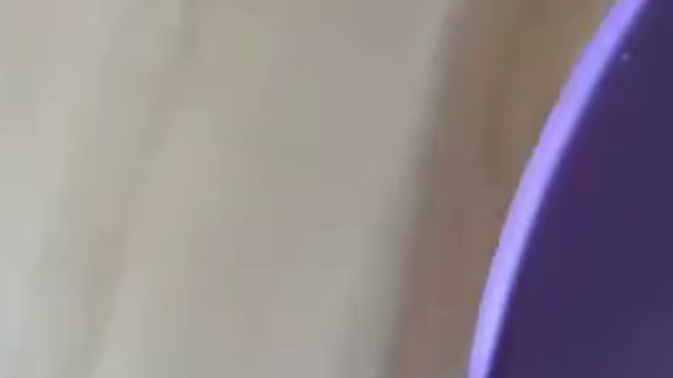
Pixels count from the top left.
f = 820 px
1. Is the spot at 64,54 at less than 18 cm from the camera?
no
2. how far apart the spot at 109,268 and the spot at 331,1
(Unit: cm)
9.5
3. How far do you reckon the spot at 238,313 is from the spot at 341,26 in cm?
8.2
4. If I drew a straight line from the spot at 64,54 to the spot at 170,44, how long would it be in cm?
3.0
5. distance from camera to the spot at 170,44 in cm?
23.2
6. What depth does the camera see the spot at 331,1 at in cm?
22.5
7. the camera and the spot at 84,109 more than 34 cm apart?
no
